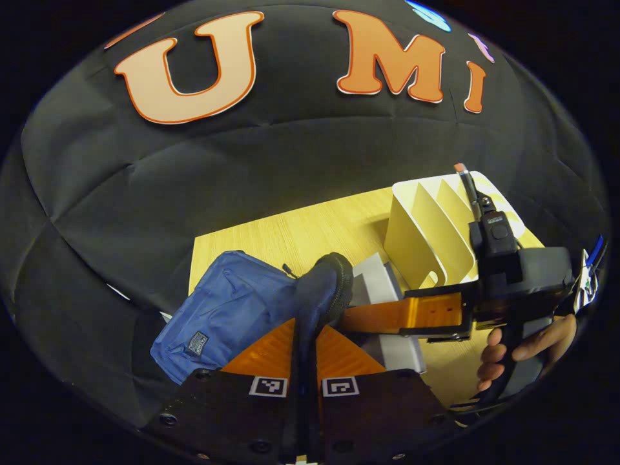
Input: camera to the point at (451,352) distance pls
Report lengths in mm.
Output: Somewhere near 281 mm.
Input: What's the distance to the point at (159,169) from the camera position? Report lengths in mm.
Output: Close to 391 mm.
Input: Tell me the distance from the viewpoint to the point at (243,214). Report lengths in mm.
Output: I'd estimate 625 mm.
Input: Taking the point at (167,201) as the reference, how far behind it is the point at (241,203) in depth? Report lengths in mm.
Output: It's 119 mm deeper.
